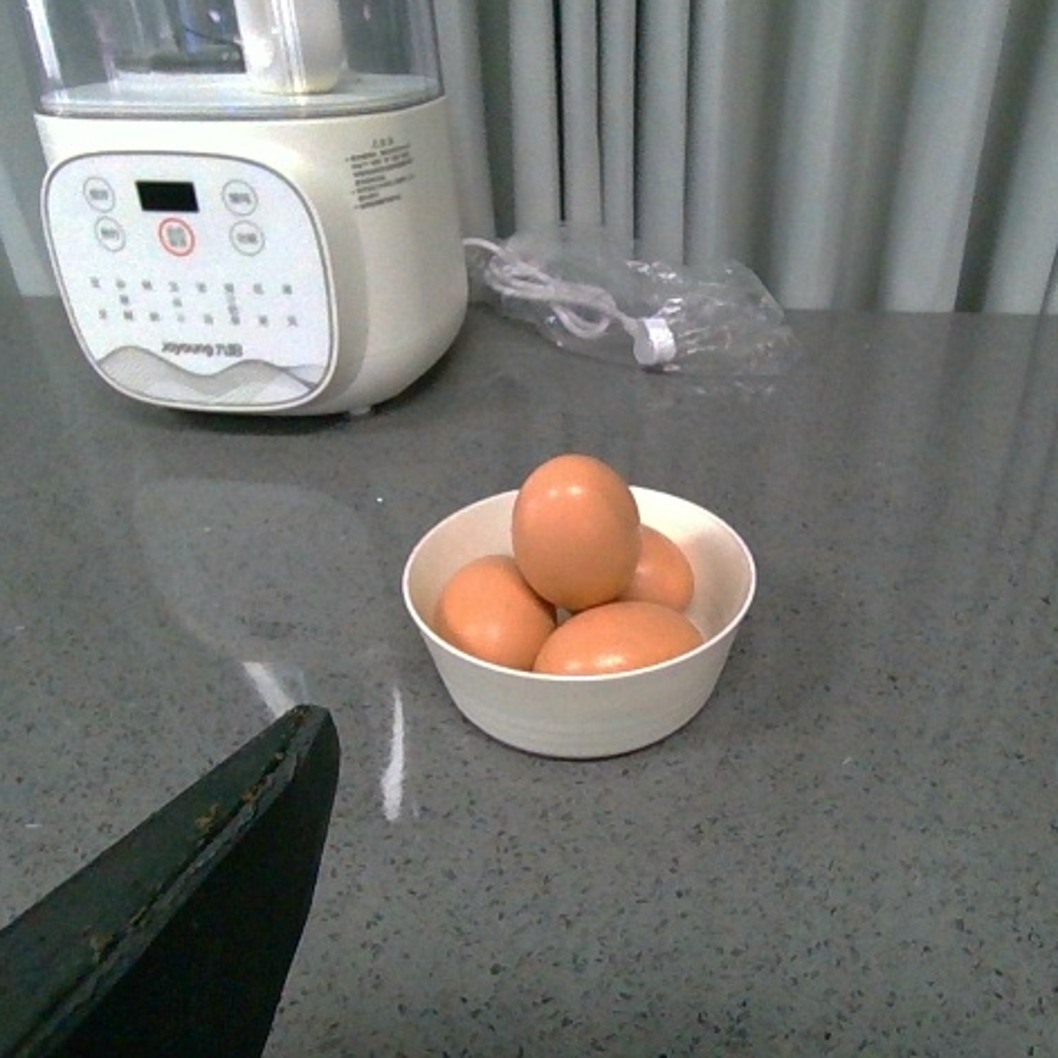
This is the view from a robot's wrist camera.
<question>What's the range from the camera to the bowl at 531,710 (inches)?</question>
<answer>10.7 in</answer>
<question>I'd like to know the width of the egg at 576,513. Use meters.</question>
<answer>0.041 m</answer>
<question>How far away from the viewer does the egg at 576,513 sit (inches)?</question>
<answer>11.1 in</answer>
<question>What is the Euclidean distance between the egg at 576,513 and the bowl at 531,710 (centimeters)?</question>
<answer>6.2 cm</answer>
